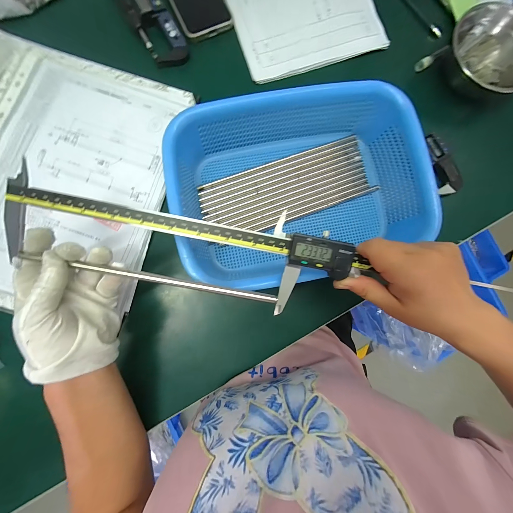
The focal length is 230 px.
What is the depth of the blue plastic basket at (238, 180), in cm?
27.9
